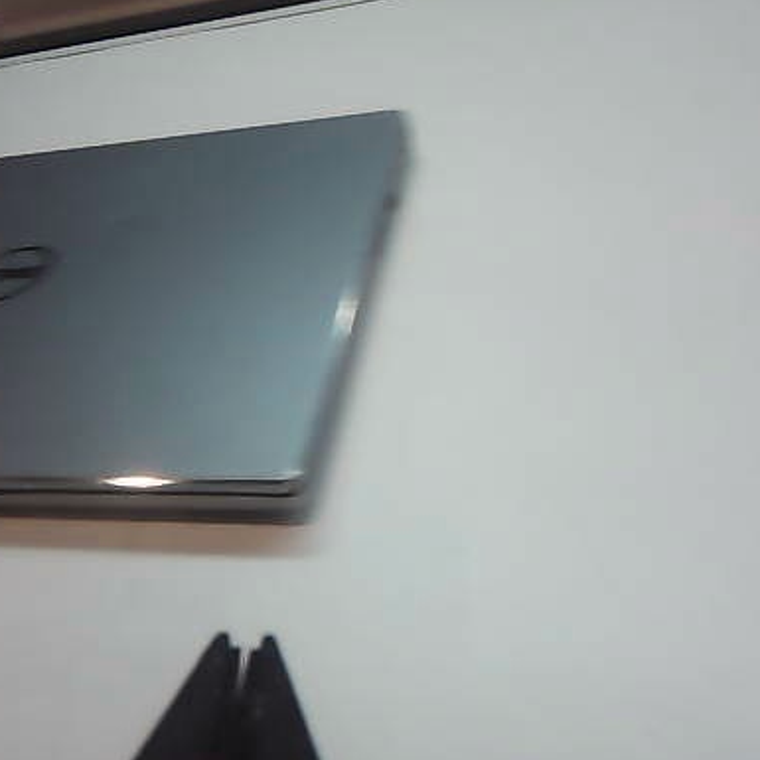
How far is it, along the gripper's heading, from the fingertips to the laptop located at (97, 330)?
0.224m
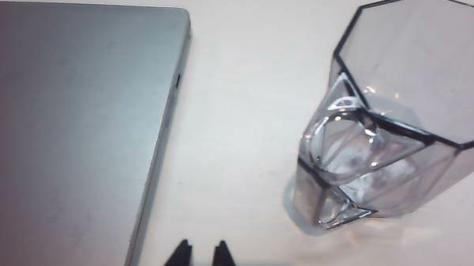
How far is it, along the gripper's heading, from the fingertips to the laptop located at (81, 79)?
0.163m
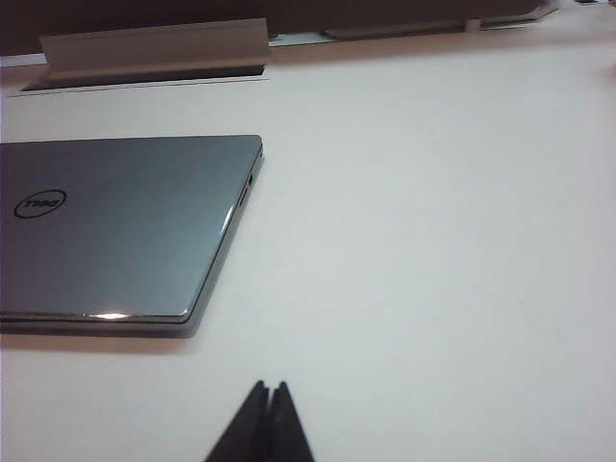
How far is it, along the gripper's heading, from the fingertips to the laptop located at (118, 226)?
0.211m
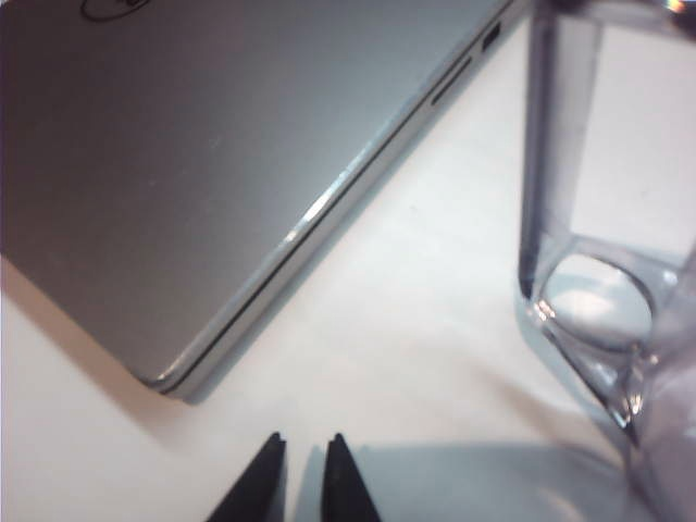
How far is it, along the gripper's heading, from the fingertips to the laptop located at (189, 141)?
0.104m
